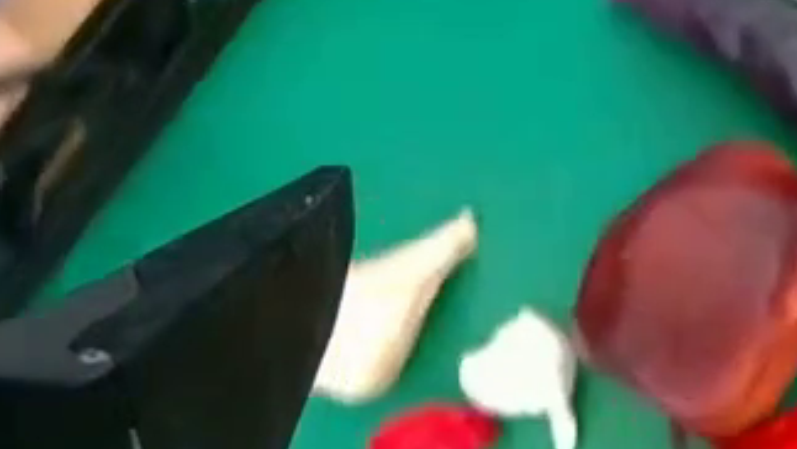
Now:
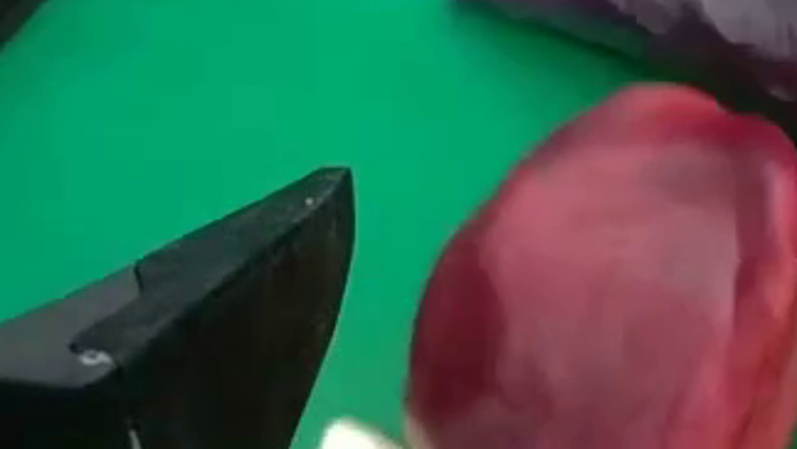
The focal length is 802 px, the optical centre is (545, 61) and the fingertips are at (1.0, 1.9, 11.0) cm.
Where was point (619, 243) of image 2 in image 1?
[705, 255]
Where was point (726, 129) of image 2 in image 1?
[784, 185]
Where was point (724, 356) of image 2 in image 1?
[757, 334]
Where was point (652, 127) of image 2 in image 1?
[738, 176]
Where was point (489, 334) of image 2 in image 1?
[625, 303]
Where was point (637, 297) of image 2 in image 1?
[711, 292]
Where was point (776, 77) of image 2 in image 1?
out of view
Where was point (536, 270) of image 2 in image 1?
[653, 264]
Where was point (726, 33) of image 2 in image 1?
out of view
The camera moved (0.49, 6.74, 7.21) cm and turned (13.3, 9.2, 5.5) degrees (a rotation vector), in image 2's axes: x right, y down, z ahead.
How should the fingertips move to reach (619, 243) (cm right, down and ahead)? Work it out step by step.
Match in image 1: (705, 255)
Lens distortion: small
Corrected for the turn = (705, 255) rotated by (-13.3, -9.2, -5.5) degrees = (610, 449)
Shift in y = 449 - 243 = 206 px
Pixels from centre = 449 - 61 = 388 px
Depth = (focal length * move down - pixels from centre * move ahead) / shift = (802 * 6.74 - 388 * 7.21) / 206 = (5405.48 - 2797.48) / 206 = 2608 / 206 = 12.7 cm
Right of the camera = (x - centre x) * depth / focal length = (619 - 545) * 12.7 / 802 = 1.2 cm
Down from the camera = (y - centre y) * depth / focal length = (243 - 61) * 12.7 / 802 = 2.9 cm
From the fingertips = (right, down, depth) - fingertips = (1.2, 2.9, 12.7) - (1.0, 1.9, 11.0) = (0.2, 1.0, 1.7) cm
Between the fingers? maybe
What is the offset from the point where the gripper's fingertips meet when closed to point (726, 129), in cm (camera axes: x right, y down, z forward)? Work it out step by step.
Match in image 1: (784, 185)
Lens distortion: small
Corrected for the turn = (784, 185) rotated by (-13.3, -9.2, -5.5) degrees = (679, 359)
Shift in y = 359 - 129 = 230 px
Pixels from centre = 359 - 61 = 298 px
Depth = (focal length * move down - pixels from centre * move ahead) / shift = (802 * 6.74 - 298 * 7.21) / 230 = (5405.48 - 2148.58) / 230 = 3256.9 / 230 = 14.2 cm
Right of the camera = (x - centre x) * depth / focal length = (726 - 545) * 14.2 / 802 = 3.2 cm
Down from the camera = (y - centre y) * depth / focal length = (129 - 61) * 14.2 / 802 = 1.2 cm
From the fingertips = (right, down, depth) - fingertips = (3.2, 1.2, 14.2) - (1.0, 1.9, 11.0) = (2.2, -0.7, 3.2) cm
Between the fingers? no
